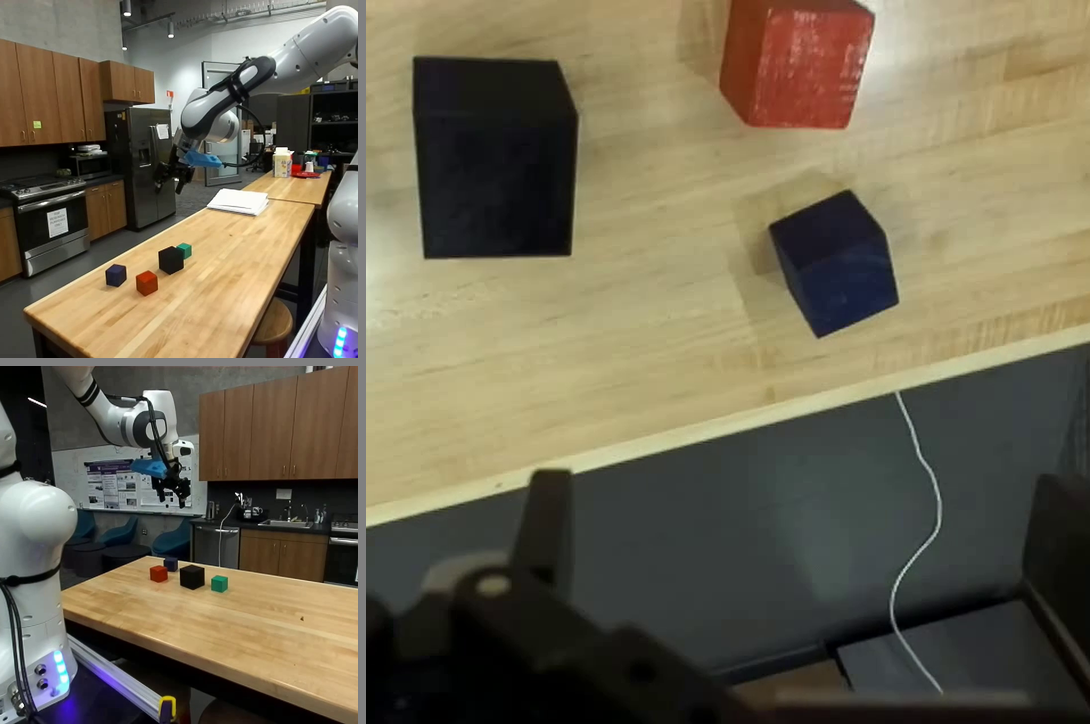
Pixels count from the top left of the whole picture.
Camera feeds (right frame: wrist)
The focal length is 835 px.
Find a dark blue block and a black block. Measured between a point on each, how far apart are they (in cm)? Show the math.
Dark blue block: at (836, 263), depth: about 43.8 cm
Black block: at (497, 159), depth: about 34.1 cm
Offset across the image: about 16.2 cm
Depth offset = 43.8 - 34.1 = 9.7 cm
Total distance = sqrt(offset across the image^2 + depth offset^2) = sqrt(16.2^2 + 9.7^2) = 18.9 cm
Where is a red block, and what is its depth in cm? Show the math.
Pixel: (797, 63)
Edge pixels: (721, 64), (863, 64)
Size in pixels = 863 - 721 = 142 px
Real size: about 6.6 cm
Depth = focal length * real size / size in pixels = 835 * 6.6 / 142 = 38.8 cm
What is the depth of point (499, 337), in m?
0.484
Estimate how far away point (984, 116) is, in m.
0.455
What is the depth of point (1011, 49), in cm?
43.2
